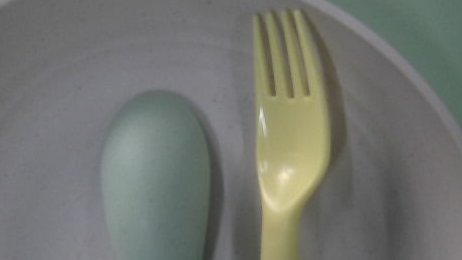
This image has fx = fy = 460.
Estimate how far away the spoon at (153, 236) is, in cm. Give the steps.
Actual size ≈ 3.2 cm
Endpoints: (111, 236), (204, 236)
Size in pixels = 204 − 111 = 93 px
Distance from the camera = focal length × actual size / size in pixels = 460 × 3.2 / 93 = 15.8 cm
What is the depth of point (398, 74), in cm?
12.9
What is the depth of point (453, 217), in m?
0.14
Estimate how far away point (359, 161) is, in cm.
14.6
